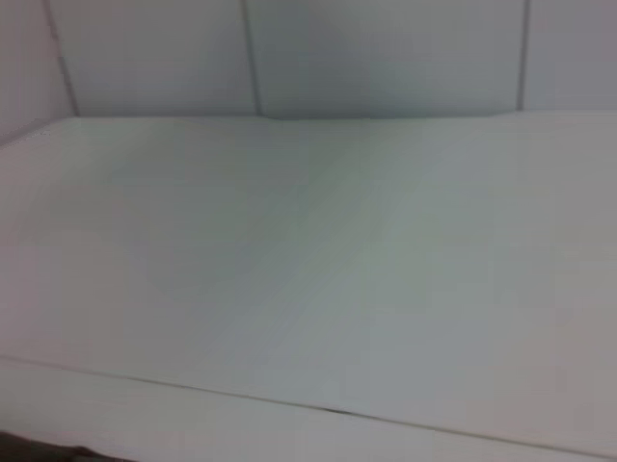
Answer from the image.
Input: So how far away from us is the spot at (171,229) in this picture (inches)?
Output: Roughly 23.9 in from the viewpoint.
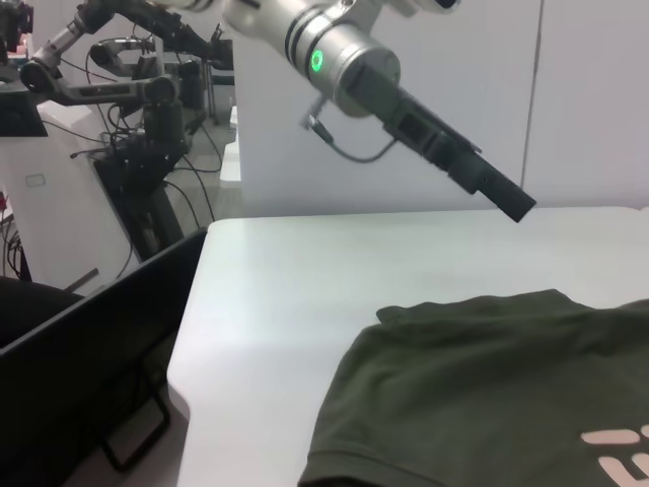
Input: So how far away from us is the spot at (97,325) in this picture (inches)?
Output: Roughly 25.4 in from the viewpoint.
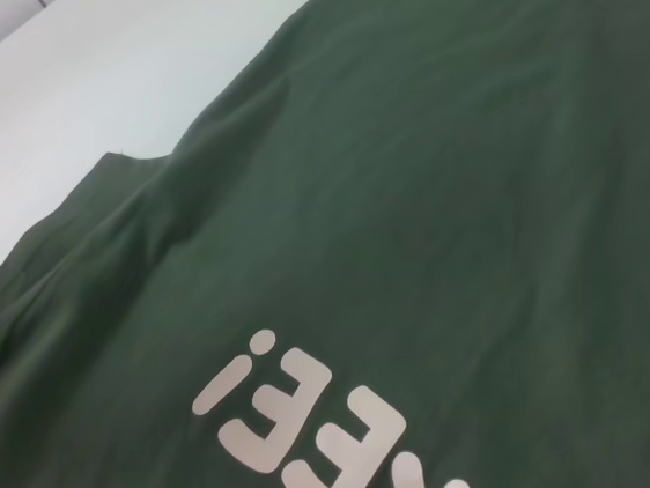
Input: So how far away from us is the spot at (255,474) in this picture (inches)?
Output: Roughly 11.8 in from the viewpoint.
